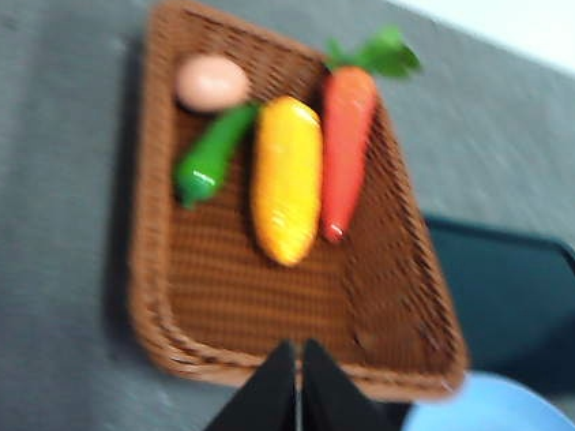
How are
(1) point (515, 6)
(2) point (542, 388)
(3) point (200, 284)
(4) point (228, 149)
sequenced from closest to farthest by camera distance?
(3) point (200, 284), (4) point (228, 149), (2) point (542, 388), (1) point (515, 6)

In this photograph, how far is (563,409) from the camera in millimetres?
471

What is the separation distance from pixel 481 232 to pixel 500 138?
198 mm

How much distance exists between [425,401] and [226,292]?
0.425ft

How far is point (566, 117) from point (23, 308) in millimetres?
770

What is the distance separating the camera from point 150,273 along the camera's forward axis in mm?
292

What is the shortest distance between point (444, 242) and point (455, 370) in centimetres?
19.5

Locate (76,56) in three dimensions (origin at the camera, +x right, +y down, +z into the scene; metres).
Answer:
(-0.154, -0.117, 0.457)

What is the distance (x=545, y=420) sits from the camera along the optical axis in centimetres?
42.7

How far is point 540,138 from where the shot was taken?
768mm

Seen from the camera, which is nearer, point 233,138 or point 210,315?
point 210,315

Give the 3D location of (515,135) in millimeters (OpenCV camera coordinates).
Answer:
(274, -96, 739)

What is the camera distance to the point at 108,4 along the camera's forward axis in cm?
51.3

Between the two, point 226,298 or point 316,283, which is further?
point 316,283

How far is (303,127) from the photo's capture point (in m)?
0.427

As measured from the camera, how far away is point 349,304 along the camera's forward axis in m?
0.414

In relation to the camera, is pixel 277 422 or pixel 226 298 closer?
pixel 277 422

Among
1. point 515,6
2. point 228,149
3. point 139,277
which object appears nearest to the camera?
point 139,277

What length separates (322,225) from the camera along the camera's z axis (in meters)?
0.443

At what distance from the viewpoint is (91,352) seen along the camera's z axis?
32.5cm

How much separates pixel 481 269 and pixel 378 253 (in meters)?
0.147

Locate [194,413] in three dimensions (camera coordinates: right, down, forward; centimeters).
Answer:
(-4.9, 10.5, 33.1)

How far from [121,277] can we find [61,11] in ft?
0.788
